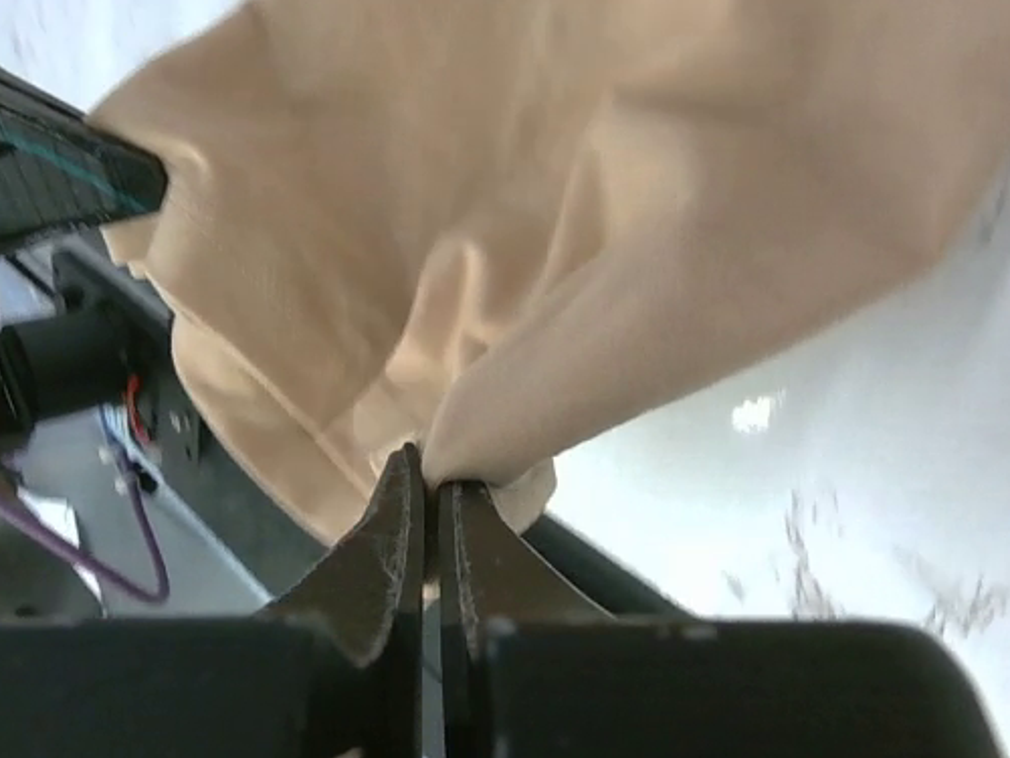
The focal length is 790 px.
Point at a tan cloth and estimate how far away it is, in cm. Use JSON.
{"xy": [556, 146], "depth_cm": 21.4}
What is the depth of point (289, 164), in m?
0.211
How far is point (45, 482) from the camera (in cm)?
68.6
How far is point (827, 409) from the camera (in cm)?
19.1
